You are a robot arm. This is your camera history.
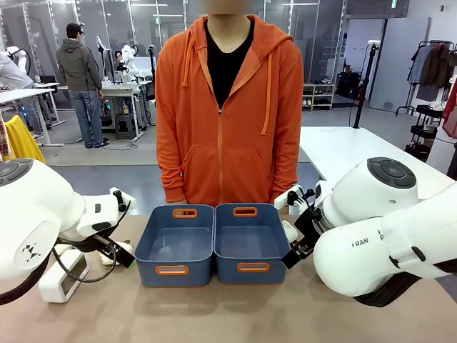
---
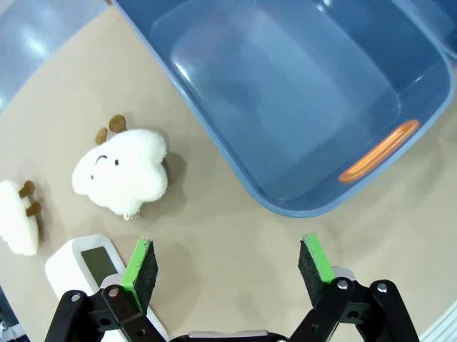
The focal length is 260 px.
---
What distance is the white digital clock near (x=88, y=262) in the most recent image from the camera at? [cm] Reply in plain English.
The white digital clock near (x=88, y=262) in the most recent image sits 19.9 centimetres from the camera.
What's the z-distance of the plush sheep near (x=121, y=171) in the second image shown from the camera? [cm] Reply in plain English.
The estimated depth of the plush sheep near (x=121, y=171) in the second image shown from the camera is 21.1 centimetres.
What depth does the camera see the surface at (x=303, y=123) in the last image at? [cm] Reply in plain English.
Measured from the camera, the surface at (x=303, y=123) in the last image is 23.7 centimetres away.
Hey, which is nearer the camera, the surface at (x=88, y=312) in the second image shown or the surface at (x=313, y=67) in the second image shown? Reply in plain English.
The nearer to the camera, of the surface at (x=88, y=312) in the second image shown and the surface at (x=313, y=67) in the second image shown, is the surface at (x=88, y=312) in the second image shown.
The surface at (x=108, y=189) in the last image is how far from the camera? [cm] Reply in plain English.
From the lens, the surface at (x=108, y=189) in the last image is about 21.4 centimetres away.
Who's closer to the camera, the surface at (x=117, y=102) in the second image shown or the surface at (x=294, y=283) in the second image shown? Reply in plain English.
When the surface at (x=117, y=102) in the second image shown and the surface at (x=294, y=283) in the second image shown are compared by distance to the camera, the closer is the surface at (x=294, y=283) in the second image shown.
